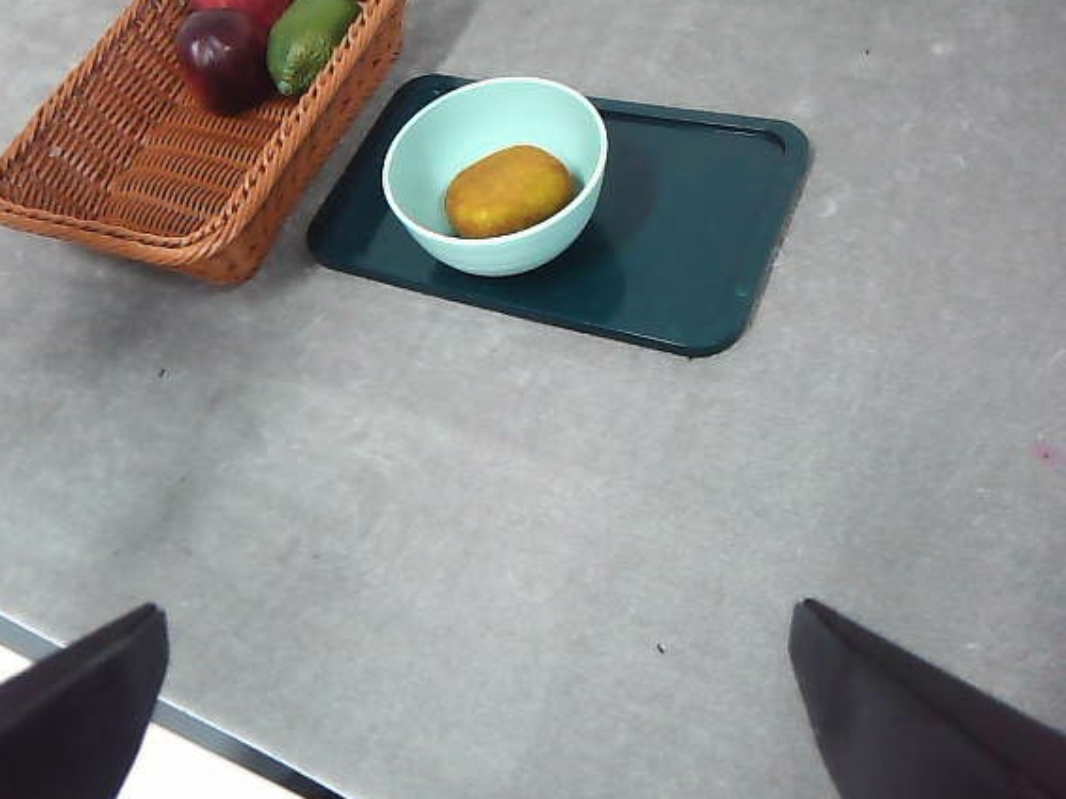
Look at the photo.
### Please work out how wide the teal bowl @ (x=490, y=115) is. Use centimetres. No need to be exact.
My estimate is 12 centimetres.

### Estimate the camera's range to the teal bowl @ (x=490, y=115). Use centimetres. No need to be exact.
Approximately 48 centimetres.

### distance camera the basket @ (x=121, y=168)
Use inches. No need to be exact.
23 inches, roughly.

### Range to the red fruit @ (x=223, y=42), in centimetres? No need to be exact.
I'd estimate 54 centimetres.

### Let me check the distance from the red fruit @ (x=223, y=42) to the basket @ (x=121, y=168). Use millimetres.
That's roughly 113 millimetres.

